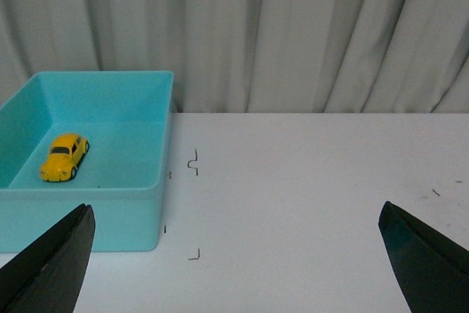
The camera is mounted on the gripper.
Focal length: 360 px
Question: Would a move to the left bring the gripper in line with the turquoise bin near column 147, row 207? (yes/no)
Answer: yes

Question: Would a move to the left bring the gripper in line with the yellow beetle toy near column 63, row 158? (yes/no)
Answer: yes

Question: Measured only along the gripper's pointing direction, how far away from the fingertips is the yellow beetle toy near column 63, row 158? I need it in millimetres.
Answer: approx. 336 millimetres

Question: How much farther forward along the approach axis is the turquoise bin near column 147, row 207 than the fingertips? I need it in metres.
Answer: approx. 0.193 metres

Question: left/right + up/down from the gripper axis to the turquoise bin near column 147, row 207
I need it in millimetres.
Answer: left: 61 millimetres, down: 173 millimetres

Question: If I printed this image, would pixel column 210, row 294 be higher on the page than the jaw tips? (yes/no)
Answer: no

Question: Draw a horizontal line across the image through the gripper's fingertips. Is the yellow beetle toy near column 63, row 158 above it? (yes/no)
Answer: yes

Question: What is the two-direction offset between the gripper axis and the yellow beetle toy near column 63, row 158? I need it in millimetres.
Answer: left: 200 millimetres, down: 212 millimetres

